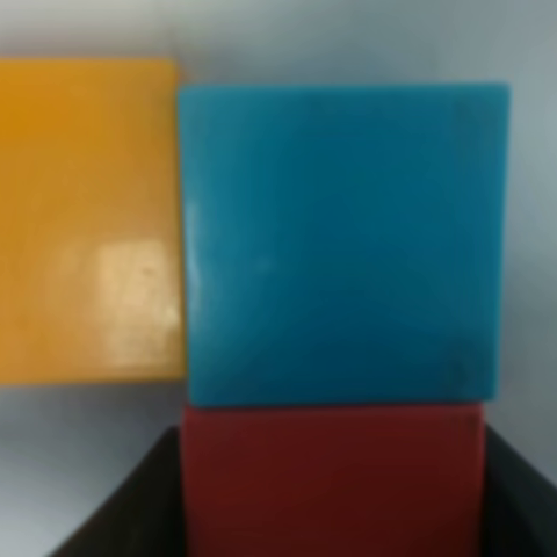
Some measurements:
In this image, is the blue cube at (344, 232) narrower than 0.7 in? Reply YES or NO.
NO
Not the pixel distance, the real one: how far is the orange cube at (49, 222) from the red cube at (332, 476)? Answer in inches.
2.1
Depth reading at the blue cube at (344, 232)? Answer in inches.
3.8
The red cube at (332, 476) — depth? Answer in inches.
4.0
